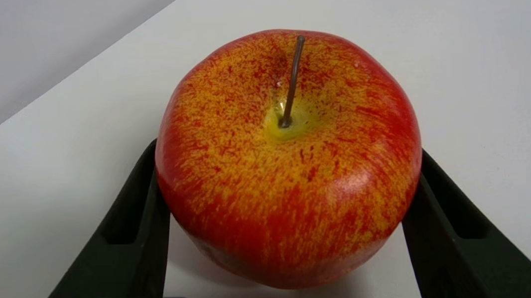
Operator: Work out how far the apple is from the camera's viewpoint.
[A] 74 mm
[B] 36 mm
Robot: A
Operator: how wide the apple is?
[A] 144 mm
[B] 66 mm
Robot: B
